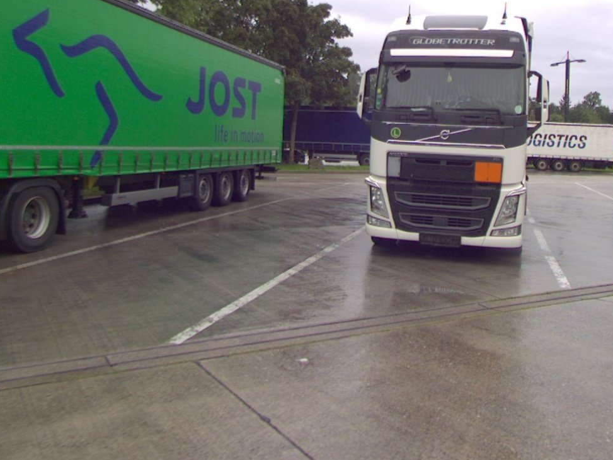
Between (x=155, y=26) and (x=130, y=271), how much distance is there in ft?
18.9

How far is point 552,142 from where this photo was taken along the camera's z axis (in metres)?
50.4

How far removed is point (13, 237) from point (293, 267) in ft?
13.0

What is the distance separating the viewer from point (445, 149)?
9.14m

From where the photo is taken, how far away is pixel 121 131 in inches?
435

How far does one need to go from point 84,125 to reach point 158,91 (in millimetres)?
2402

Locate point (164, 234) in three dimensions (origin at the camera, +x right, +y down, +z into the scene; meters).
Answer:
(-2.45, 0.07, 10.97)

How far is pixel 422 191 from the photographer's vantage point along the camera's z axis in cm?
930

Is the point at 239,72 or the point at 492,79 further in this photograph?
the point at 239,72

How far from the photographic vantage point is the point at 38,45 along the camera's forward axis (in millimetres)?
8810

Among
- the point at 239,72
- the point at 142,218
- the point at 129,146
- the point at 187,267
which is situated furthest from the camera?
the point at 239,72

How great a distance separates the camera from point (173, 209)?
1452cm

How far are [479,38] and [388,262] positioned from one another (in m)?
3.48

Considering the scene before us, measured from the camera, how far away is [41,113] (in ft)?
29.6

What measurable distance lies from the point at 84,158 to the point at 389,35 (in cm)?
522

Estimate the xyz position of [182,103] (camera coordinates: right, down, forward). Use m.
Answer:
(-2.61, -2.56, 13.13)

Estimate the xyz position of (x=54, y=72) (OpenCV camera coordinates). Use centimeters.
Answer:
(-370, -223, 919)

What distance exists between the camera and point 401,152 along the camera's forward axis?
9.31m

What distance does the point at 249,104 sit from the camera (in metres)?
16.9

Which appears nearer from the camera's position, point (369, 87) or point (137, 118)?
point (369, 87)

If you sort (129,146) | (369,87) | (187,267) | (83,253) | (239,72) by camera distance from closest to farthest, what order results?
(187,267)
(83,253)
(369,87)
(129,146)
(239,72)

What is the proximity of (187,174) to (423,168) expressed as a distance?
6.27 meters

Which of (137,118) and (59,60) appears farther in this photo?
(137,118)
